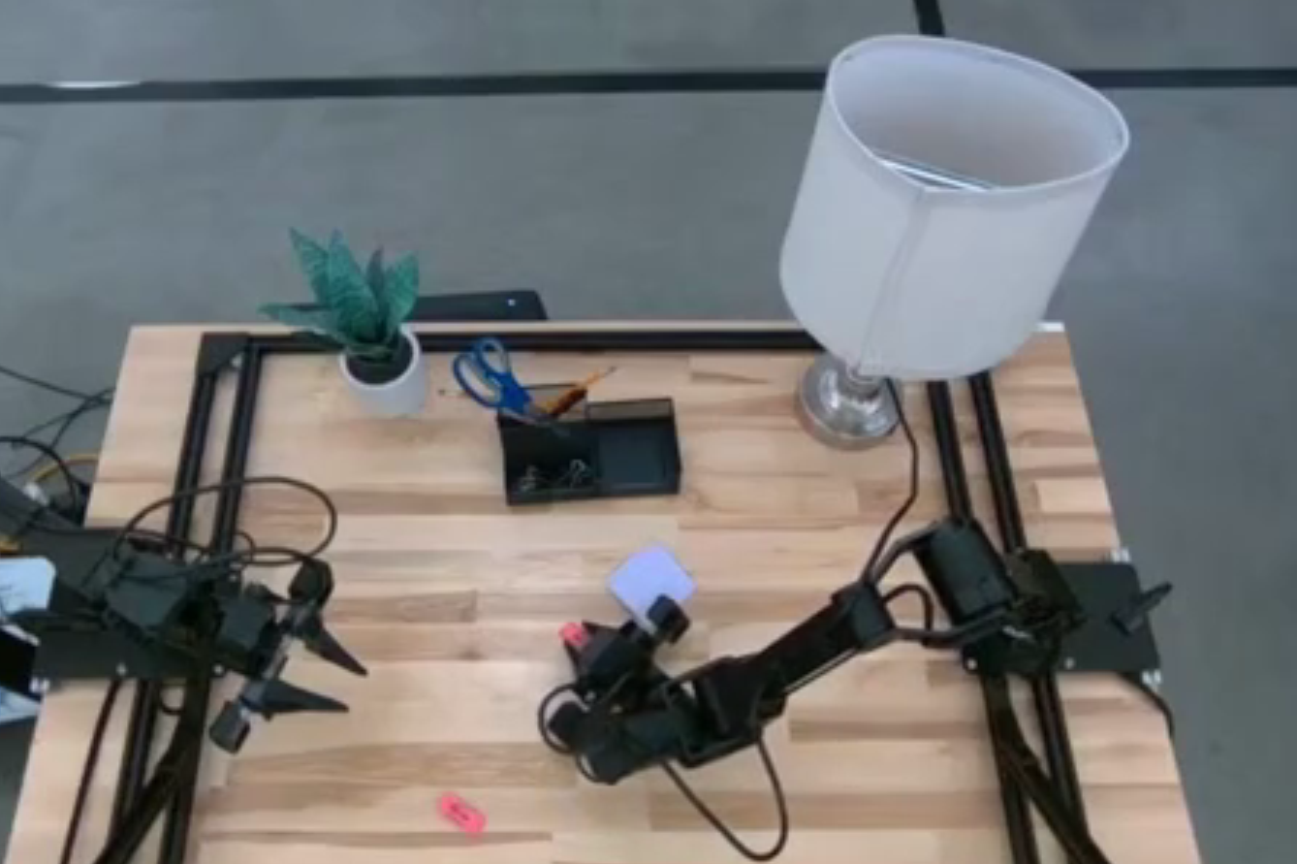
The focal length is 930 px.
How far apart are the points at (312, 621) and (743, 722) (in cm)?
40.3
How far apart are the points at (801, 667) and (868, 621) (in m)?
0.081
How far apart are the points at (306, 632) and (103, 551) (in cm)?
20.4
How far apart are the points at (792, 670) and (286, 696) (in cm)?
44.6
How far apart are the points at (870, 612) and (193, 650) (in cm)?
59.4
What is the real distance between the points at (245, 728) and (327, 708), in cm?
7.9
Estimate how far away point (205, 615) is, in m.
0.842
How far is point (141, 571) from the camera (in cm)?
78.0
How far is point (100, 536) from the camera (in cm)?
86.2
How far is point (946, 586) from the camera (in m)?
0.699
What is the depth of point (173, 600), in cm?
77.7
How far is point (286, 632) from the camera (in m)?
0.869
